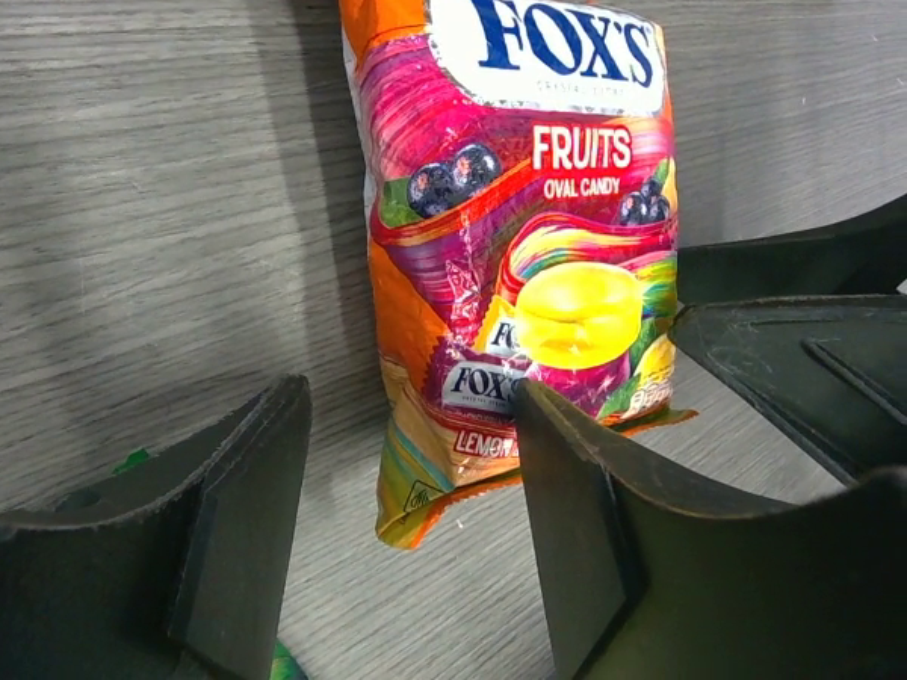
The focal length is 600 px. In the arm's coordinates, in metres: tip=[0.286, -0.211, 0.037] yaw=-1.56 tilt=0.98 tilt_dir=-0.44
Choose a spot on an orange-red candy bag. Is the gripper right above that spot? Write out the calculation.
Orange-red candy bag: pixel (516, 112)
Spot straight below the gripper: (411, 393)
Gap right in the image ~ 0.018 m
Gap up in the image ~ 0.069 m
Image right, in the arm's axes = (cos(yaw), sin(yaw)) = (cos(-1.56), sin(-1.56)) = (0.011, -1.000)
Image up, in the arm's axes = (-sin(yaw), cos(yaw)) = (1.000, 0.011)
Move = gap right * image right + gap up * image up = 0.018 * (0.011, -1.000) + 0.069 * (1.000, 0.011) = (0.069, -0.017) m
Target = tip + move = (0.286, -0.211) + (0.069, -0.017) = (0.355, -0.228) m
Distance to move = sqrt(0.069**2 + (-0.017)**2) = 0.071 m
Lined up (within 0.02 m)? 0.071 >= 0.02, so no
